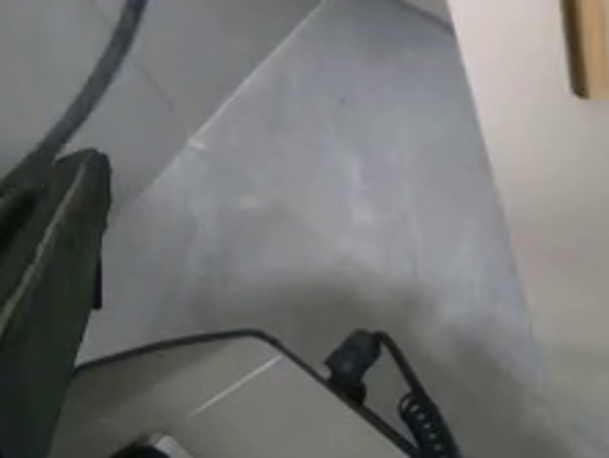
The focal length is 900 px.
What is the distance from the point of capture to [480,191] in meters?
0.87

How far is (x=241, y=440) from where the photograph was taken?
0.59 metres

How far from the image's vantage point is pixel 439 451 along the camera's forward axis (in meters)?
0.57

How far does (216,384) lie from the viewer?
2.000ft

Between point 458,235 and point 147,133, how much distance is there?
322 millimetres

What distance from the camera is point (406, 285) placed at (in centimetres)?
85.1

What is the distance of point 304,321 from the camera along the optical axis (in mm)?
876

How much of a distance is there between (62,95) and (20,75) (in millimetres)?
52

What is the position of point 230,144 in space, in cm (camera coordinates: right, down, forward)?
(-7.7, -9.1, 98.3)

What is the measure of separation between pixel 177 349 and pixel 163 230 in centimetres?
36.0

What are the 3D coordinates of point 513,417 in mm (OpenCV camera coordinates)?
(182, 162, 764)

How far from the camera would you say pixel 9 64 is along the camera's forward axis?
0.76 m

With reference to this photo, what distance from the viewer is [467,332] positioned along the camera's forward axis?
81.0 centimetres

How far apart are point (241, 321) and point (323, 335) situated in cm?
8.9

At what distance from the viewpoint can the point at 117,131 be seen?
88.1 cm

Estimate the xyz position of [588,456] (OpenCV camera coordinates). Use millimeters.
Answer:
(236, 188, 728)
